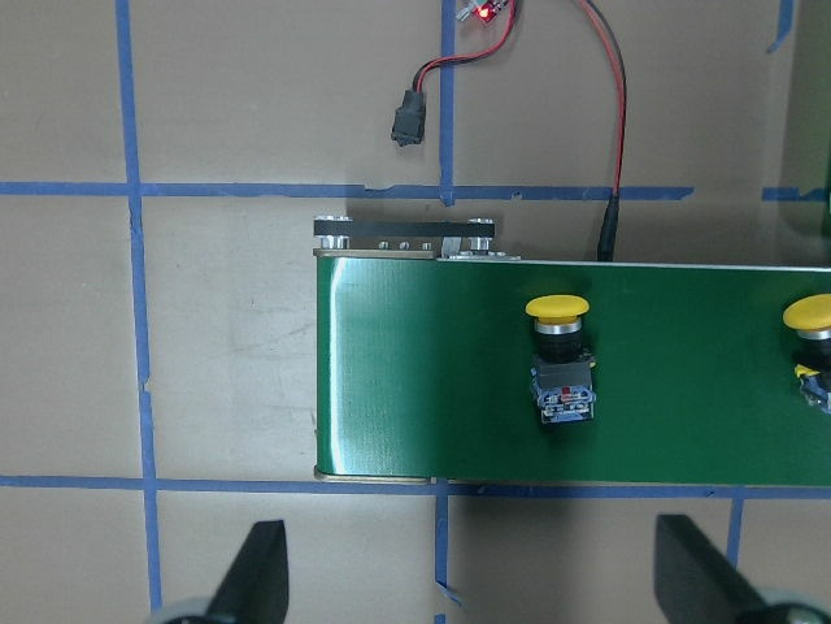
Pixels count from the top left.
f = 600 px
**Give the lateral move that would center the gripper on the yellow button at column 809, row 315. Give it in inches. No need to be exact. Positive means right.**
+9

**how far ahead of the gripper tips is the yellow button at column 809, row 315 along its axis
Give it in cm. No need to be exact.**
23

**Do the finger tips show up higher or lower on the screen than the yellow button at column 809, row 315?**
lower

